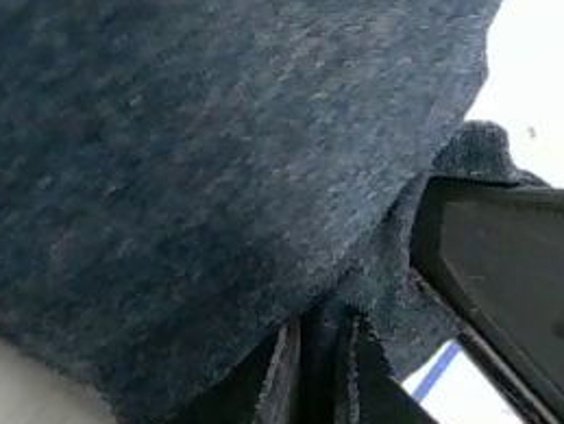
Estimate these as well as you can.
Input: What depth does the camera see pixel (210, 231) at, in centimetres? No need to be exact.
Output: The camera is 10 cm from pixel (210, 231).
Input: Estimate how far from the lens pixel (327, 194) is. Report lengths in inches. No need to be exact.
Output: 5 in from the camera.
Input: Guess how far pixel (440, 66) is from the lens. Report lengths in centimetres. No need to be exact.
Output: Somewhere near 12 cm.
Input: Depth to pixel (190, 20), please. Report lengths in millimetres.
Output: About 84 mm from the camera.
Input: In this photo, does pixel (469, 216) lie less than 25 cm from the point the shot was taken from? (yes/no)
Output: Yes.
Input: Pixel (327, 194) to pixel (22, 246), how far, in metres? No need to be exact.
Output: Around 0.04 m, point to point.
